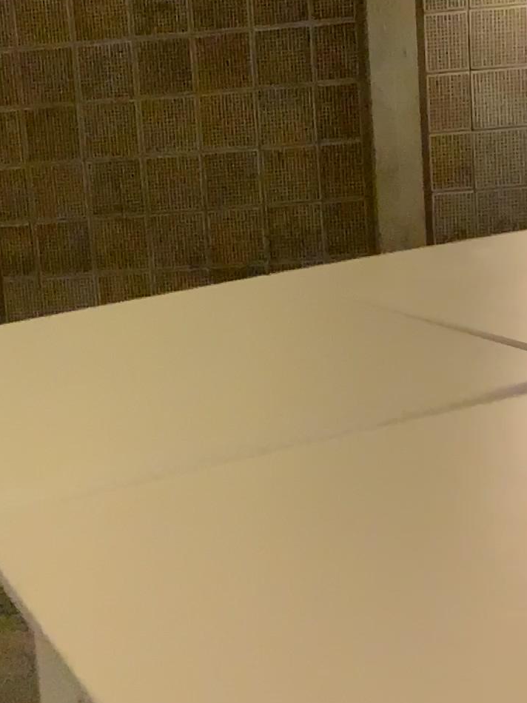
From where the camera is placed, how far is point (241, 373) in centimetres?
116

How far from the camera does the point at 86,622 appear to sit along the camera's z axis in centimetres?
69

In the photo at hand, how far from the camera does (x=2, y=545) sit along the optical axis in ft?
2.68

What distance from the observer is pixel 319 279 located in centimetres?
153

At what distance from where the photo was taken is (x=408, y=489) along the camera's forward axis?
86cm

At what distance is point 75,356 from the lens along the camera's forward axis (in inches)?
50.1

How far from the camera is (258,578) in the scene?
0.73 meters

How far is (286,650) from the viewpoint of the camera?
649 millimetres

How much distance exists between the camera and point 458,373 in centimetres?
111
